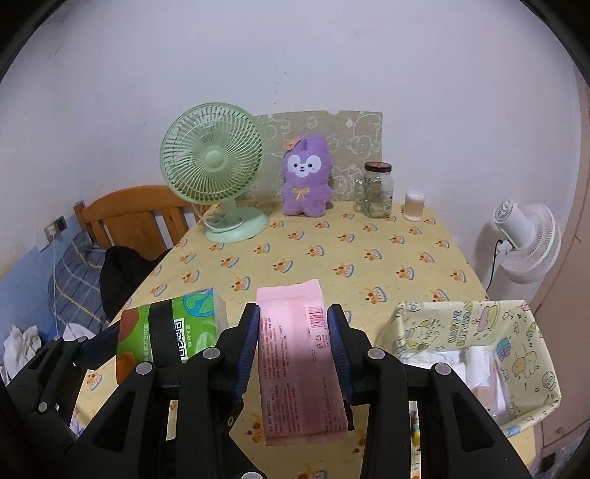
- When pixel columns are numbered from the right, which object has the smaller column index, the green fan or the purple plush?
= the purple plush
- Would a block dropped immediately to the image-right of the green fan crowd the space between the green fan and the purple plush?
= yes
